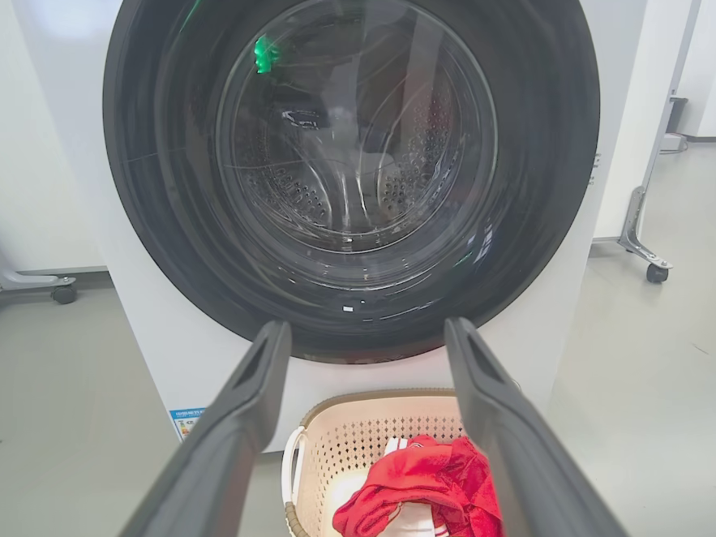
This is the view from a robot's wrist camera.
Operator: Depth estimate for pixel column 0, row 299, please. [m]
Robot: 1.078 m
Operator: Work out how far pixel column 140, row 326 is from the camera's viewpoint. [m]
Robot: 0.473 m
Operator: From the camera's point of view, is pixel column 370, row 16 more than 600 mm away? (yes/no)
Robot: no
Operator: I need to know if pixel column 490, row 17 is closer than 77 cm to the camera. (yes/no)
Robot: yes
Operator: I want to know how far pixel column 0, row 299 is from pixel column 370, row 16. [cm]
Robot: 127.7 cm
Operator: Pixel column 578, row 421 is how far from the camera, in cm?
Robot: 65.5 cm
